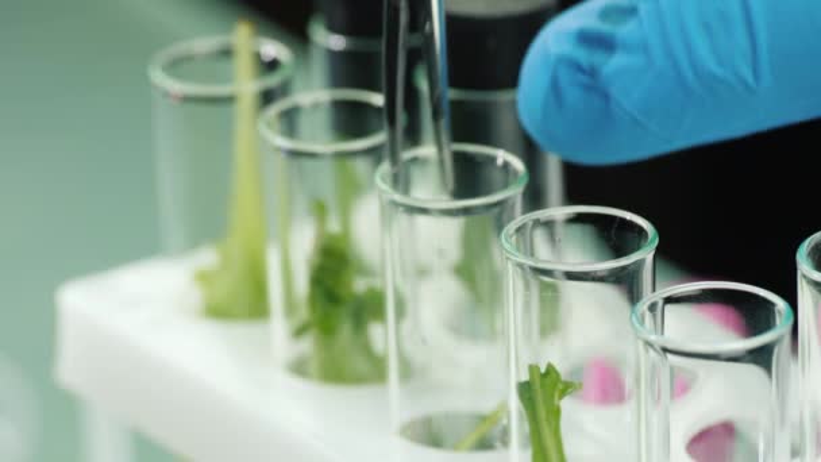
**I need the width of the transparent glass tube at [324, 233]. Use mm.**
Maybe 13 millimetres.

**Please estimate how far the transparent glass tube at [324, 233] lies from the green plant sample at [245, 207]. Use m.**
0.019 metres

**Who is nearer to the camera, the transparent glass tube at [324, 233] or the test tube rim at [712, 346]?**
Closer: the test tube rim

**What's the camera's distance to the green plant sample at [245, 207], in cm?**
The green plant sample at [245, 207] sits about 30.3 centimetres away.

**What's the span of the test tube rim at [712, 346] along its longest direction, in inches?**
Somewhere around 0.6 inches.

